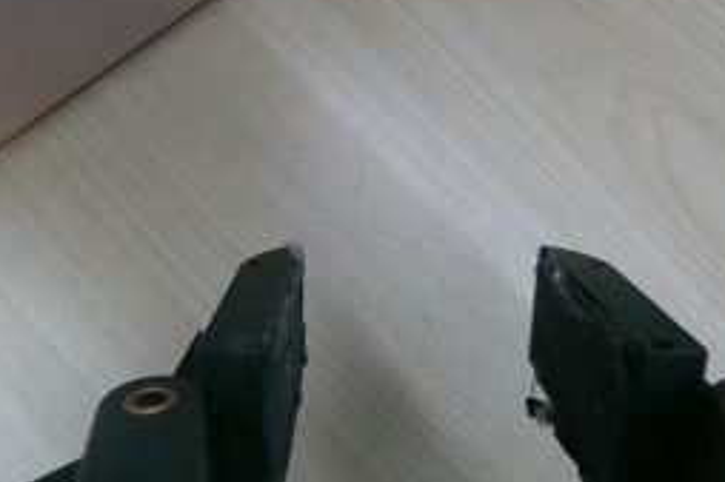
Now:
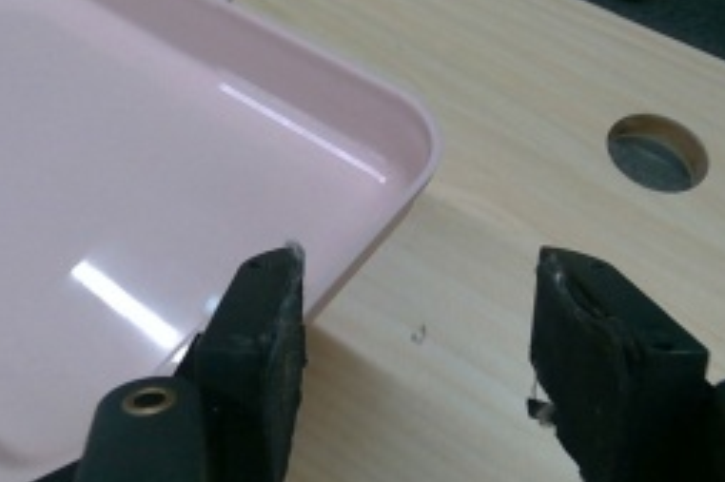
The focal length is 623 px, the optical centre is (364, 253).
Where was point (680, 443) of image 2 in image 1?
on the gripper
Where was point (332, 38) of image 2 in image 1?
out of view
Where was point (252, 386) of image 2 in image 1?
on the gripper
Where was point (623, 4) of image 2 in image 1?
out of view
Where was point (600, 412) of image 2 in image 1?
on the gripper
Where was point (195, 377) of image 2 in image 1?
on the gripper
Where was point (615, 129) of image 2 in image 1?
out of view
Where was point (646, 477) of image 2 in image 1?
on the gripper
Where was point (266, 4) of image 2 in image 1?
out of view
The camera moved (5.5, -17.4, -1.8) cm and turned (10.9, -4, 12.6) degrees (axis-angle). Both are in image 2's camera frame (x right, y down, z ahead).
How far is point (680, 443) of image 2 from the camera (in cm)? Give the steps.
Same point in image 1: it moves with the camera, so can't triangulate
Depth by eye ≈ 7.2 cm
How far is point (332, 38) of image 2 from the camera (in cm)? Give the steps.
Same point in image 1: out of view, so can't triangulate
Depth by eye ≈ 34.1 cm
